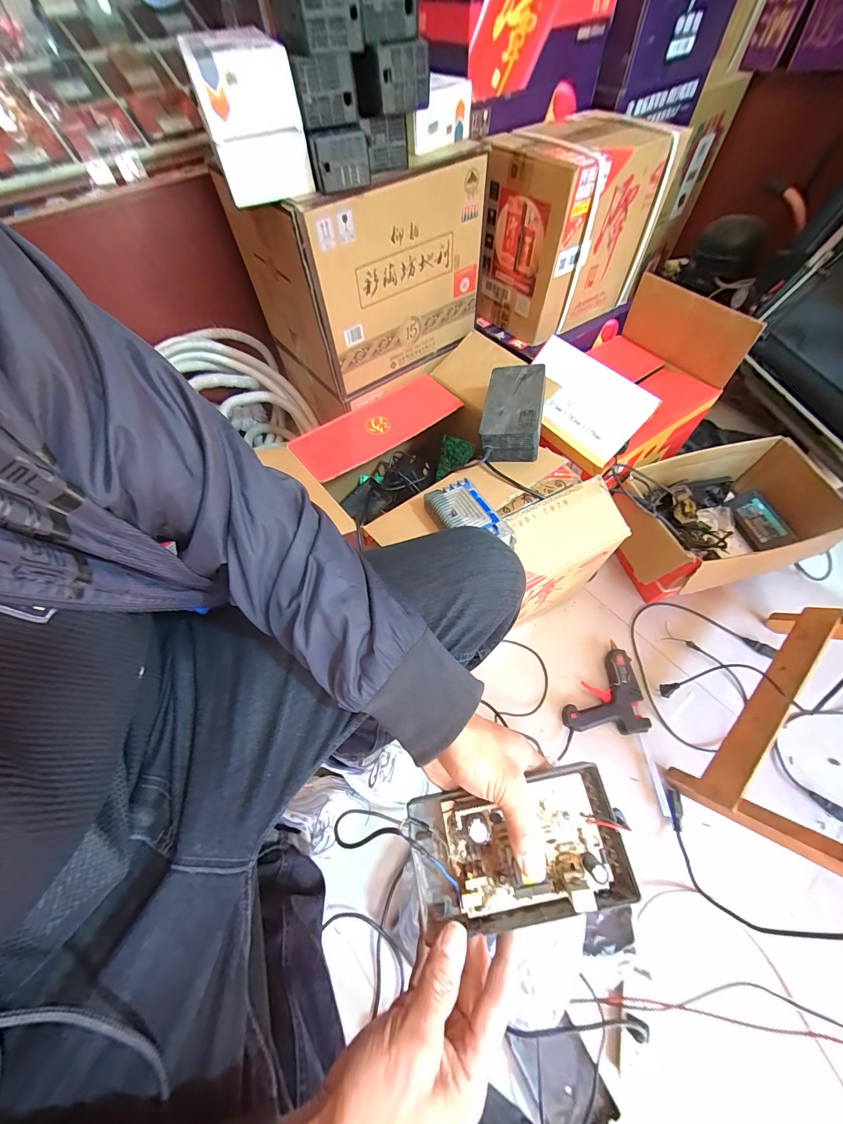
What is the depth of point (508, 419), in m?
0.67
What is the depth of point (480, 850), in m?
0.28
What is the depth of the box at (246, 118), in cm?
47.9
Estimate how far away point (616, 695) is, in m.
0.75
